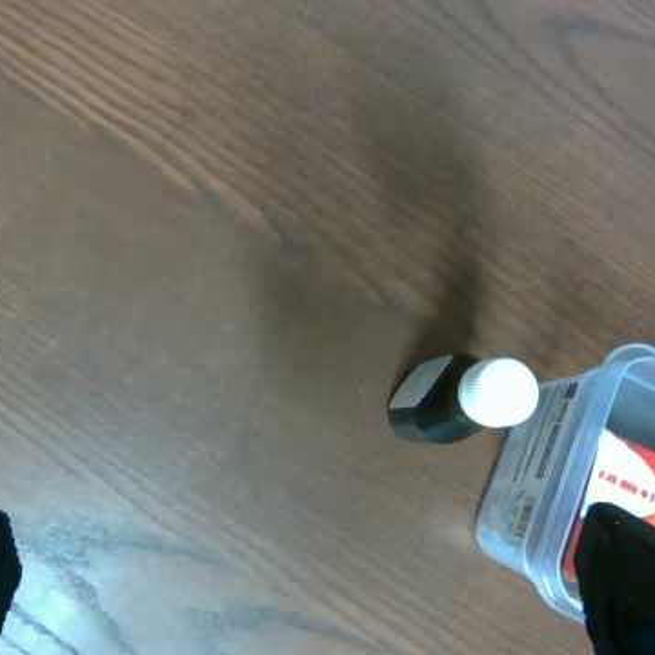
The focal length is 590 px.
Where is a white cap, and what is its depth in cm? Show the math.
Position in the image: (499, 382)
Opposite edges: (459, 393), (537, 393)
Apparent size = 537 - 459 = 78 px
True size ~ 3.3 cm
Depth = focal length * true size / apparent size = 590 * 3.3 / 78 = 25.0 cm
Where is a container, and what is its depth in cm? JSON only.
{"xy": [648, 399], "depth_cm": 31.9}
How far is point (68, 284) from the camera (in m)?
0.352
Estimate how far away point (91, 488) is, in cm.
33.5
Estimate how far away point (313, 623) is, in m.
0.338
